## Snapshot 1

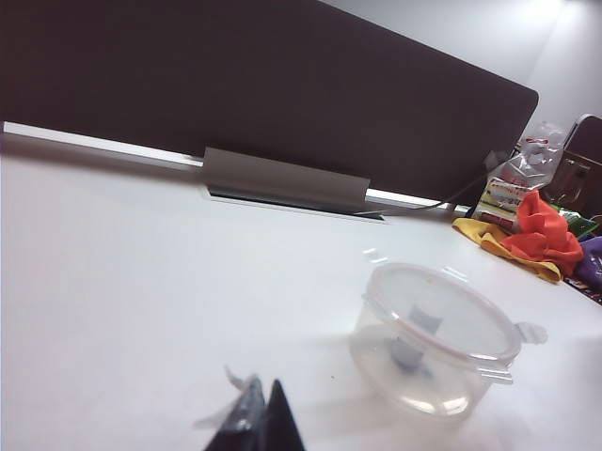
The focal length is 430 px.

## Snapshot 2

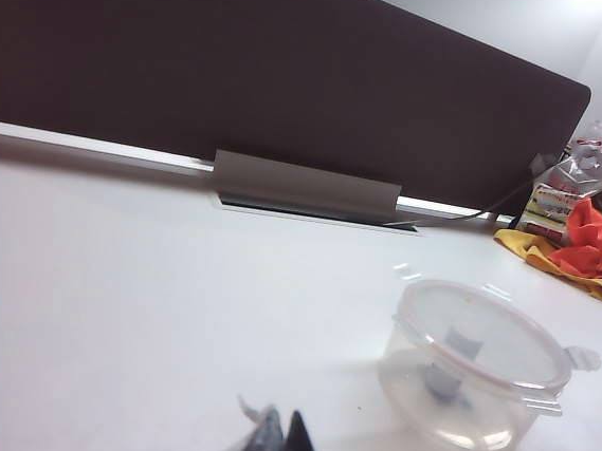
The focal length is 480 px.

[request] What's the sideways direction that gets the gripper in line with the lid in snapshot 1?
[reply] Right
